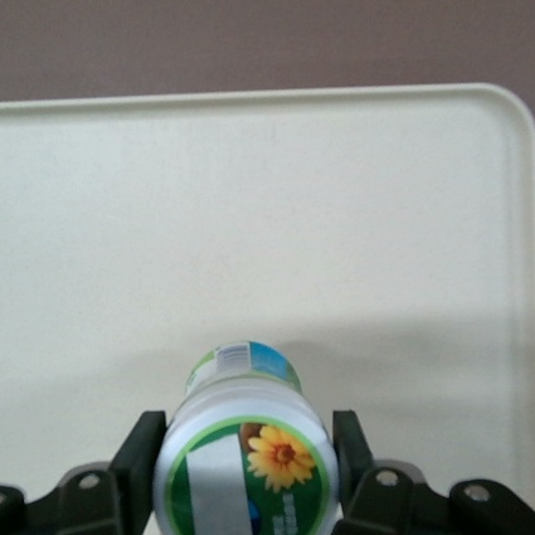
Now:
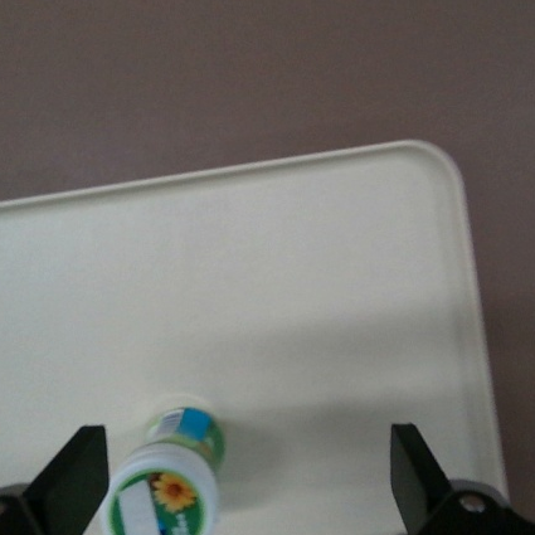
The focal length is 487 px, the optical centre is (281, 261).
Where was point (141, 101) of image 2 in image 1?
[190, 6]
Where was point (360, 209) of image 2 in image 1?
[422, 155]
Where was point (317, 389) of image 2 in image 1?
[353, 350]
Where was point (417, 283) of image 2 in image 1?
[475, 245]
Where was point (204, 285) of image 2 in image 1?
[239, 221]
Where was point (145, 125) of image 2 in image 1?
[191, 33]
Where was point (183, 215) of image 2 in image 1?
[224, 140]
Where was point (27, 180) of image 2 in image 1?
[51, 82]
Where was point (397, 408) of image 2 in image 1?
[437, 380]
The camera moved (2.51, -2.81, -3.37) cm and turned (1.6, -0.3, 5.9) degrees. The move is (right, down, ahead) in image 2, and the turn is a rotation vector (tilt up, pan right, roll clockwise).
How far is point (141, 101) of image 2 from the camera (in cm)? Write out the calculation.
Same point in image 1: (190, 6)
Lens distortion: small
Without the rotation = (190, 6) rotated by (-1.6, 0.3, -5.9) degrees = (169, 34)
Shift in y = 34 − 101 = -67 px
Pixels from centre = 34 − 261 = -227 px
Depth = (focal length × move down − pixels from centre × move ahead) ÷ shift = (487 × (-2.81) − (-227) × (-3.37)) ÷ (-67) = (-1368.47 − 764.99) ÷ (-67) = -2133.46 ÷ (-67) = 31.8 cm
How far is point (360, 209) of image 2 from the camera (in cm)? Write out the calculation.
Same point in image 1: (422, 155)
Lens distortion: small
Without the rotation = (422, 155) rotated by (-1.6, 0.3, -5.9) degrees = (413, 155)
Shift in y = 155 − 209 = -54 px
Pixels from centre = 155 − 261 = -106 px
Depth = (focal length × move down − pixels from centre × move ahead) ÷ shift = (487 × (-2.81) − (-106) × (-3.37)) ÷ (-54) = (-1368.47 − 357.22) ÷ (-54) = -1725.69 ÷ (-54) = 32.0 cm
